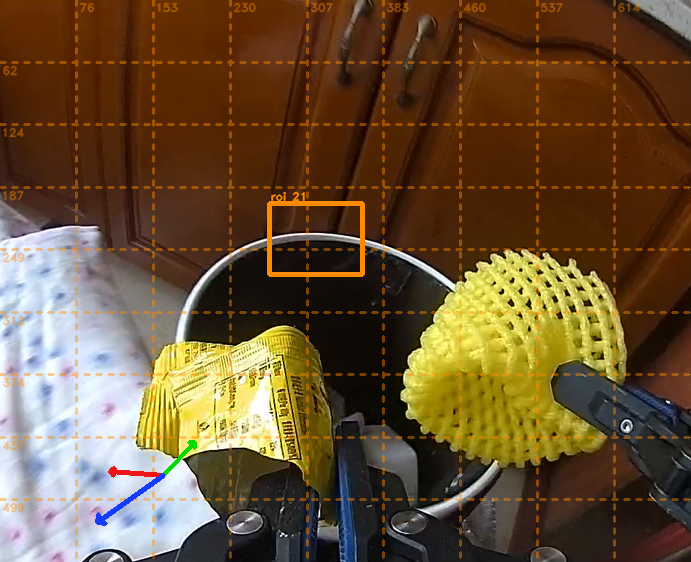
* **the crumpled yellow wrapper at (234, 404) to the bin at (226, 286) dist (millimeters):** 159
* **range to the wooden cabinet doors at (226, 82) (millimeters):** 529
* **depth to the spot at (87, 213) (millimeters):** 807
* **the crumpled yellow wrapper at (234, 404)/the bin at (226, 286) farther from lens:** bin
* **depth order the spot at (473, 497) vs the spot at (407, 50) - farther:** spot at (407, 50)
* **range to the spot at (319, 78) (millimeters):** 486
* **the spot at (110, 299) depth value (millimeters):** 272
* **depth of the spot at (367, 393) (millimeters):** 370
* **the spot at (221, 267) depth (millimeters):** 256
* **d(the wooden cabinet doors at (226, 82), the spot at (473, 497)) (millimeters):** 537
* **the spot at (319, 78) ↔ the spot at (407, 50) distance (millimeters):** 109
